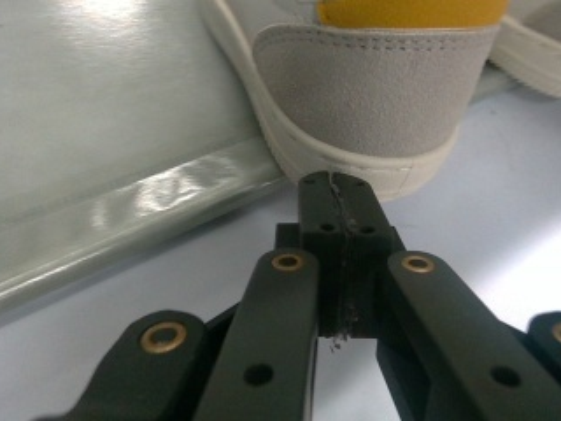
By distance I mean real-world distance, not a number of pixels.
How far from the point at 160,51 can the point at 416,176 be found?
11.4cm

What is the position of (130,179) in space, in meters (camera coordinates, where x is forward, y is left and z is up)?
(0.128, 0.049, 0.010)

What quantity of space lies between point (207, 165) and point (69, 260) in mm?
51

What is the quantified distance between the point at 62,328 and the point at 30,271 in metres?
0.018

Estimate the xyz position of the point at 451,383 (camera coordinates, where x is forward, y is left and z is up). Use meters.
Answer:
(0.049, -0.023, -0.023)

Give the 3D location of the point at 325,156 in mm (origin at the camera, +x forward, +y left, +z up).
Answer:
(101, -12, 14)

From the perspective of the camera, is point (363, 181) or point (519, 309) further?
point (519, 309)

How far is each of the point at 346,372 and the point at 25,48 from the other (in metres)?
0.160

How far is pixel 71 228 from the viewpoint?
11.6cm

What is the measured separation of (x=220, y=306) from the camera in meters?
0.117

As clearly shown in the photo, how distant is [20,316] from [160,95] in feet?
0.280

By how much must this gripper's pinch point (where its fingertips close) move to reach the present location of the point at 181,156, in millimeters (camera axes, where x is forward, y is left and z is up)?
(23, 52, 25)

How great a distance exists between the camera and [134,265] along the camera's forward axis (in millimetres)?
118

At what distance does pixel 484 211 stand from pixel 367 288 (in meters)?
0.095

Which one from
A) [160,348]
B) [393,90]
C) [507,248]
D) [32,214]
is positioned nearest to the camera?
[160,348]

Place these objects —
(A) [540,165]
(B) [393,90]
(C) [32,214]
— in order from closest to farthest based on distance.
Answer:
(B) [393,90] < (C) [32,214] < (A) [540,165]

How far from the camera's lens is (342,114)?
0.333ft

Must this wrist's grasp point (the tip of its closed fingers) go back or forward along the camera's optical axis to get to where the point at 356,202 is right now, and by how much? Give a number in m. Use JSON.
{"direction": "back", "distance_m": 0.022}

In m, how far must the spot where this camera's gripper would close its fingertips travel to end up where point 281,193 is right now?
0.028

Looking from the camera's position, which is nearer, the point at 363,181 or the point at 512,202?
the point at 363,181

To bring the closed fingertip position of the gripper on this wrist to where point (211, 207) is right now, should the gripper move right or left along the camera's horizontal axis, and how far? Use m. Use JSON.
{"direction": "left", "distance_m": 0.041}

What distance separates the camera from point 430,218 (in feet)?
0.467

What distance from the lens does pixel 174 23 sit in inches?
6.42

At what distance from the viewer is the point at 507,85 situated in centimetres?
18.3

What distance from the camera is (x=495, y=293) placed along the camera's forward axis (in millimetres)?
132

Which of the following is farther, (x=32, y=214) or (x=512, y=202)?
(x=512, y=202)

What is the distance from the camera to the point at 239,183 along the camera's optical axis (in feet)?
0.420
